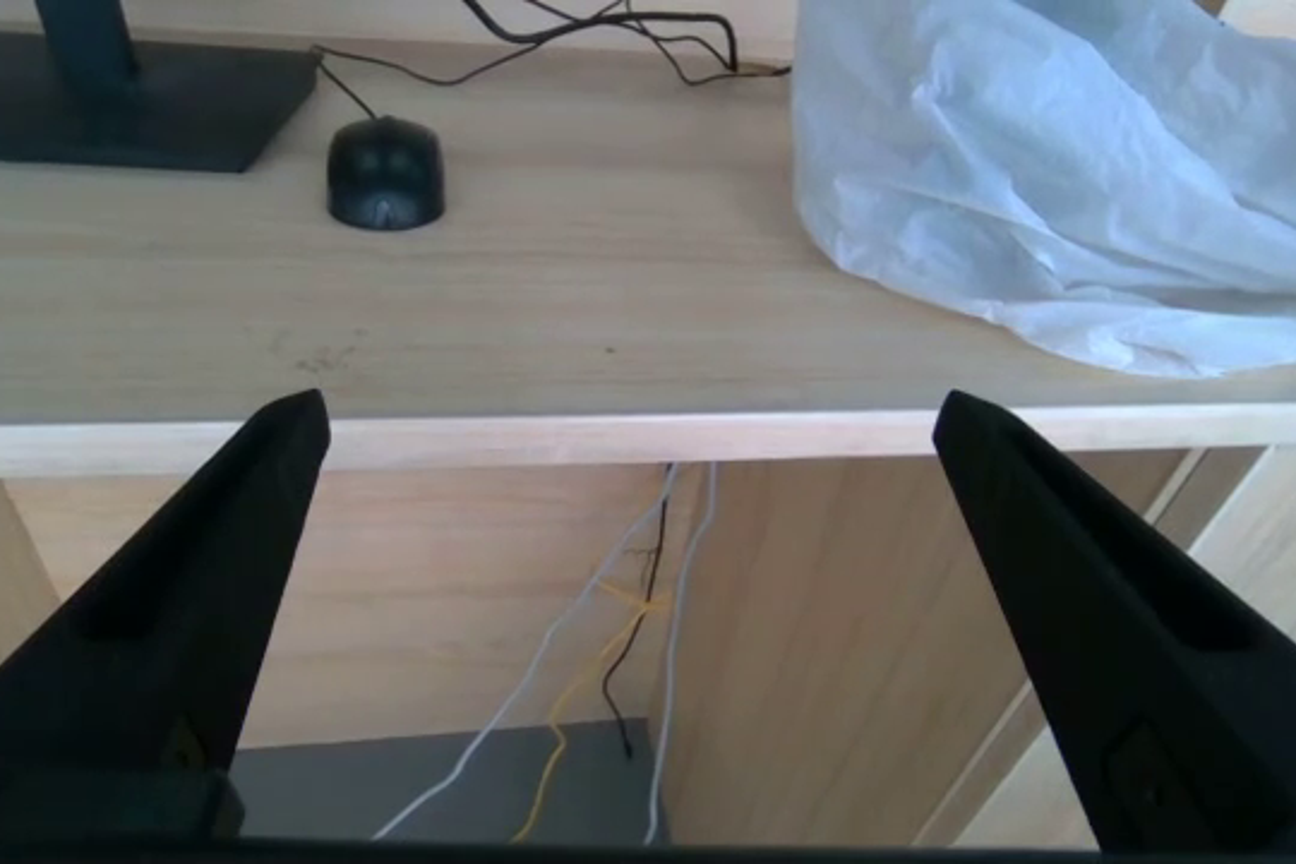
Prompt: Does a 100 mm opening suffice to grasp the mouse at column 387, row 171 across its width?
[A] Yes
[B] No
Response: A

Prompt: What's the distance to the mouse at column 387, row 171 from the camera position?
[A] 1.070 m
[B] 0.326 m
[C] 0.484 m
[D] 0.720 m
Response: B

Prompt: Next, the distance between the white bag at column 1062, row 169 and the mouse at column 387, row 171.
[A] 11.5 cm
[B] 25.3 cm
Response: B

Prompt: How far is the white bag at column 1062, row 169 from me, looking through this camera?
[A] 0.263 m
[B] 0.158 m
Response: A

